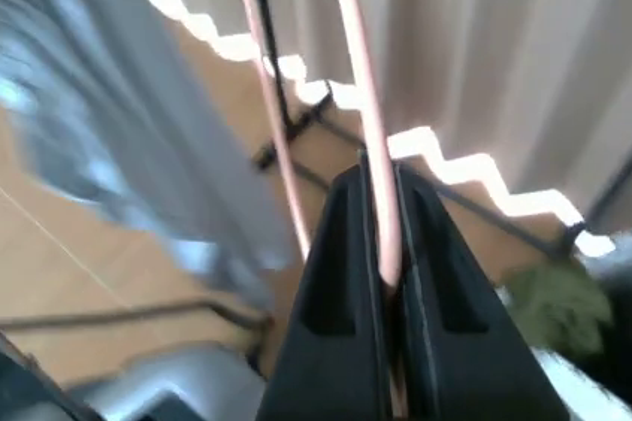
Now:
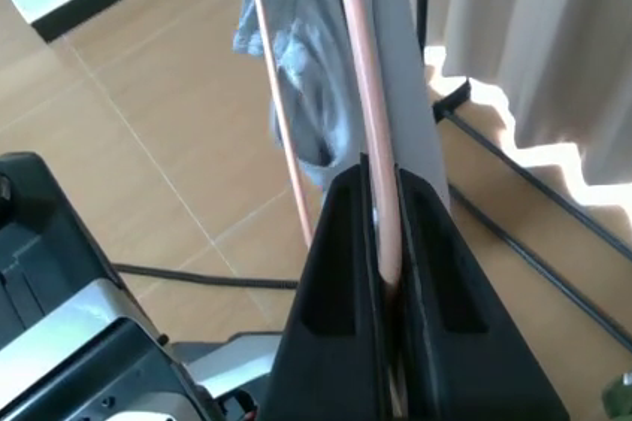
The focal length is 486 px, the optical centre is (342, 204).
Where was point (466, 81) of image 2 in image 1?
[327, 85]
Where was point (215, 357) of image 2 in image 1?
[111, 384]
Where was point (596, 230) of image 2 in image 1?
[459, 201]
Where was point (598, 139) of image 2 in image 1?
[446, 121]
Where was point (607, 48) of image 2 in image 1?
[432, 38]
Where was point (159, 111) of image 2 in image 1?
[20, 156]
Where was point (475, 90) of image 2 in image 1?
[336, 92]
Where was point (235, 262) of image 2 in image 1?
[125, 294]
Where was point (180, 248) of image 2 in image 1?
[63, 292]
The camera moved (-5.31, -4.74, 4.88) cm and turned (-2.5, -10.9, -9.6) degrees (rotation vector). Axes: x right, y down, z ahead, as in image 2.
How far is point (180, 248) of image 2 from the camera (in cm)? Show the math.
In image 1: (63, 292)
Lens distortion: small
Without the rotation = (63, 292) rotated by (2.5, 10.9, 9.6) degrees = (168, 228)
Shift in y = 228 - 248 = -20 px
Pixels from centre = 228 - 204 = 24 px
Depth = (focal length × move down - pixels from centre × move ahead) / shift = (486 × (-4.74) - 24 × 4.88) / (-20) = (-2303.64 - 117.12) / (-20) = -2420.76 / (-20) = 121.0 cm
